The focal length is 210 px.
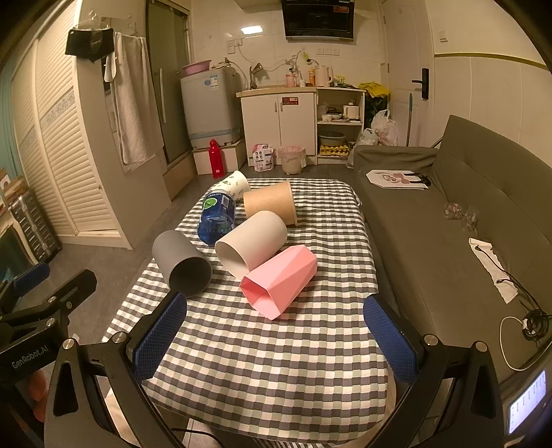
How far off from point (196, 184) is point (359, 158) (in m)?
1.49

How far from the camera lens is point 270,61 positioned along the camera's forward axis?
1.76m

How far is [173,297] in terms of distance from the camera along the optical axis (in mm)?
93

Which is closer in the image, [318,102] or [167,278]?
[167,278]

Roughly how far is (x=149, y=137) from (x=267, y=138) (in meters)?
1.12

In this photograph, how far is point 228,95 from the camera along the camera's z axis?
1657mm

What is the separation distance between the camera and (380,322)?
8.4 cm

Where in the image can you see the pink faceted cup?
(279, 279)

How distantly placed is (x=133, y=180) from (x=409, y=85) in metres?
2.28

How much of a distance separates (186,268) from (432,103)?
1.71m

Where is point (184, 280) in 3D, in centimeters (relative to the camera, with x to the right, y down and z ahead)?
(-14.4, 7.7, 30.6)

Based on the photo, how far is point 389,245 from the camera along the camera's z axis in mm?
708

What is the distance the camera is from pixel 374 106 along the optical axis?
5.543 feet

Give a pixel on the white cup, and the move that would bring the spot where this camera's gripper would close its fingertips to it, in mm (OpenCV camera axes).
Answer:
[249, 242], offset (-37, -22, 161)

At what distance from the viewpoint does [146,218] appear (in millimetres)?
1340

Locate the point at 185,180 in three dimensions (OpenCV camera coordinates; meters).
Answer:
(-0.890, -0.501, 1.928)

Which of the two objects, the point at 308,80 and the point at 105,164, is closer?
the point at 105,164

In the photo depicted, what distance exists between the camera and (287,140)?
1943 mm
